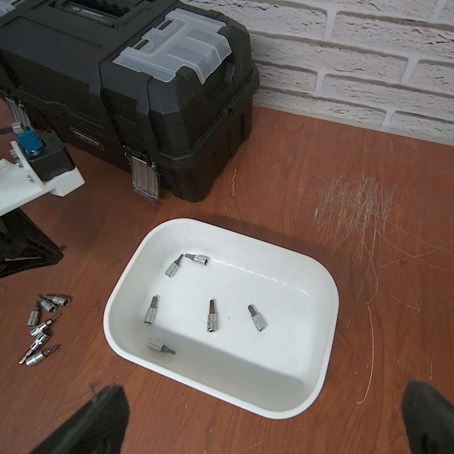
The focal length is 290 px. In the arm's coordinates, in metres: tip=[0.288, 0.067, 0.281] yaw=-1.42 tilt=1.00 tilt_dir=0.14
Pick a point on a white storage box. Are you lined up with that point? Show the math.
White storage box: at (265, 369)
Going straight down, the gripper lands at: (262, 415)
Offset right in the picture ≈ 0.003 m
Offset up in the picture ≈ 0.045 m
Picture right, in the arm's axes = (cos(yaw), sin(yaw)) = (cos(-1.42), sin(-1.42)) = (0.150, -0.989)
Picture up, in the arm's axes = (-sin(yaw), cos(yaw)) = (0.989, 0.150)
Move = offset right * picture right + offset up * picture up = 0.003 * (0.150, -0.989) + 0.045 * (0.989, 0.150) = (0.045, 0.004) m
New position = tip + move = (0.288, 0.067) + (0.045, 0.004) = (0.333, 0.071) m
Distance to move = sqrt(0.045^2 + 0.004^2) = 0.045 m
Lined up (within 0.02 m)? 0.045 >= 0.02, so no
